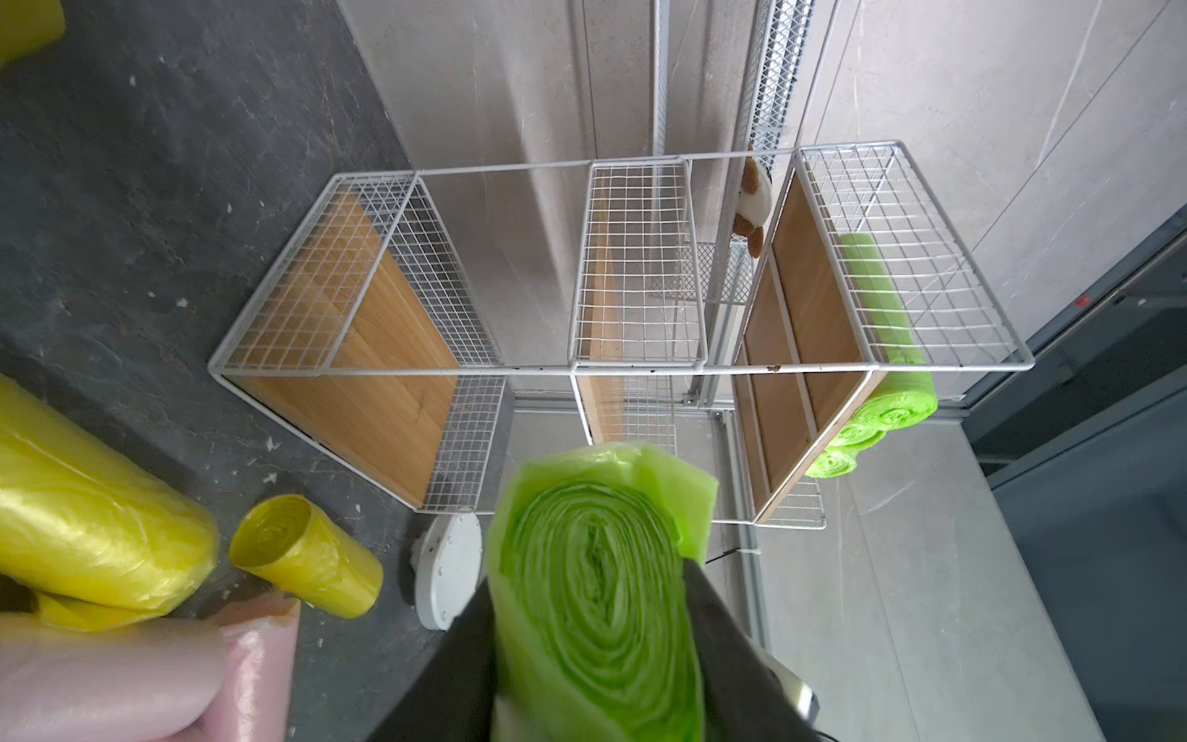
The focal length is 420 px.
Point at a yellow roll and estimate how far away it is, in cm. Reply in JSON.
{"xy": [290, 545], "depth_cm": 28.0}
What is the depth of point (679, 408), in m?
0.913
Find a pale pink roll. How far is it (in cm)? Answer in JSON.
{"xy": [245, 715], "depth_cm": 25.5}
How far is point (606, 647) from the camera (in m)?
0.071
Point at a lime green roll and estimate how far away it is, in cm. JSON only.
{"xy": [603, 514], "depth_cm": 8.5}
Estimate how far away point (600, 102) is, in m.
0.465
